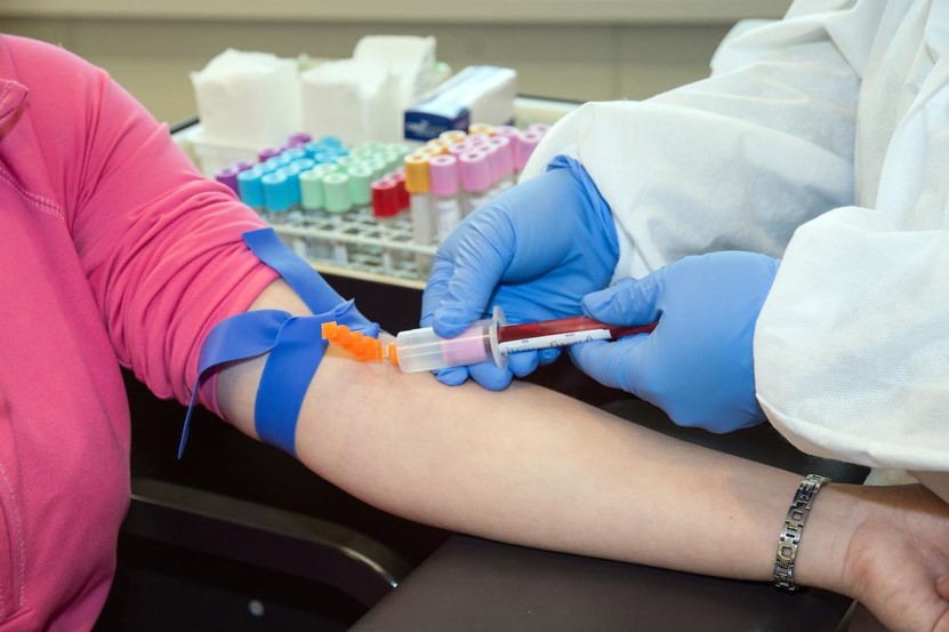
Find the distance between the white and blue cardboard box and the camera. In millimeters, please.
984
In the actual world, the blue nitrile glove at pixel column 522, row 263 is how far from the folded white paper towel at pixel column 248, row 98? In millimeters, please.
417
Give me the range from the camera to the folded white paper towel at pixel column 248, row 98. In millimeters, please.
1007
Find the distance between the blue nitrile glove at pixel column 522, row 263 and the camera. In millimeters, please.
653
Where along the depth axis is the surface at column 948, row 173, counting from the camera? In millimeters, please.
552
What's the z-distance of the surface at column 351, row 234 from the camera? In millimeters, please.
893
